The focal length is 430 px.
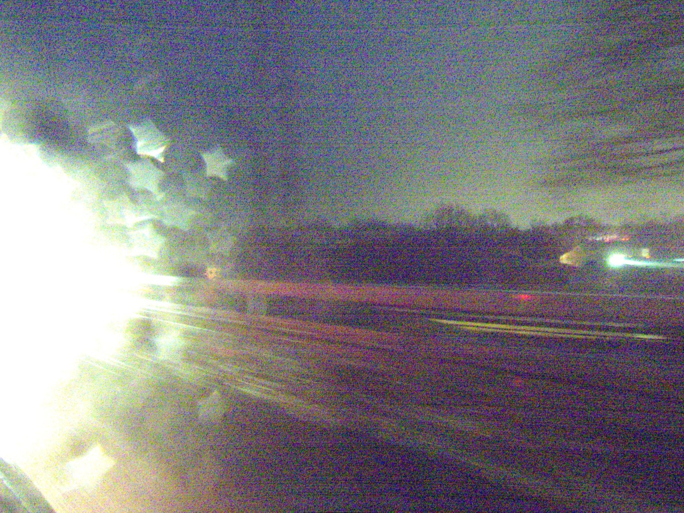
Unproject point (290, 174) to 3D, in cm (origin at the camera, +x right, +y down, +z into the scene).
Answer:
(-233, -363, 1939)

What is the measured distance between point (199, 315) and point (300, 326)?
201 inches

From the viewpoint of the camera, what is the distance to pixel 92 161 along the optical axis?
31352 millimetres

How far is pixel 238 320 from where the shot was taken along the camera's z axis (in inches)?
618

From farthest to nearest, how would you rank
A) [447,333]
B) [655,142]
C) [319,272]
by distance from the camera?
[319,272], [447,333], [655,142]

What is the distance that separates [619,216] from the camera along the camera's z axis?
7432mm

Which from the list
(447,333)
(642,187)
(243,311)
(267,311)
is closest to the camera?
(642,187)

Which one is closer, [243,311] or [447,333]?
[447,333]

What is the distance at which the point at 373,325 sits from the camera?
15.9 meters

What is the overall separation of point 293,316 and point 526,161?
10904 mm

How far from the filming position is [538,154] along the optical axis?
7971 millimetres

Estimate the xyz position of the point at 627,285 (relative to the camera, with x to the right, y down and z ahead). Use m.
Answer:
(1.96, 0.20, 2.93)

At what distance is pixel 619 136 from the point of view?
23.1 feet

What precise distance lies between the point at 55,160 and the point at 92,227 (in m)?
8.82

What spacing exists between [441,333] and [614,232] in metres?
10.1

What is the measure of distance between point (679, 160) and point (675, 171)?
7.72ft

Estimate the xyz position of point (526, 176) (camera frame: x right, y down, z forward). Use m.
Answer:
(4.16, -1.75, 9.60)

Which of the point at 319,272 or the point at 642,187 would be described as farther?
the point at 319,272

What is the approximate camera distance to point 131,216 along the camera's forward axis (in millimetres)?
32314

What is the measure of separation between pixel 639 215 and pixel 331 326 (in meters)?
10.3

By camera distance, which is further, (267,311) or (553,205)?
(267,311)

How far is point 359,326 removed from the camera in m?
15.4

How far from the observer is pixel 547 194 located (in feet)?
31.0
